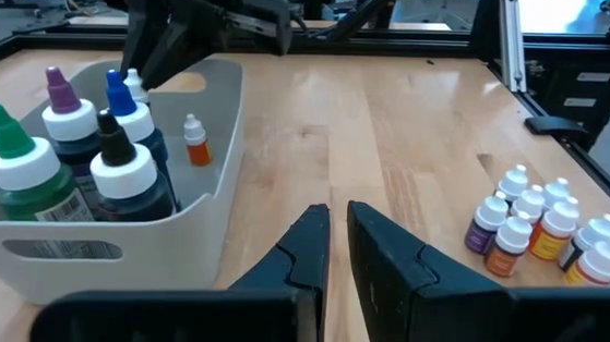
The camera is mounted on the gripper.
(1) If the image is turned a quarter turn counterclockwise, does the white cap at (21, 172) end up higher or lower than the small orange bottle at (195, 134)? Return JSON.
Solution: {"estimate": "lower"}
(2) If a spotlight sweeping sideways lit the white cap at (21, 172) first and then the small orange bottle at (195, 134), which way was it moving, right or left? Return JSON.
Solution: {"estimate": "right"}
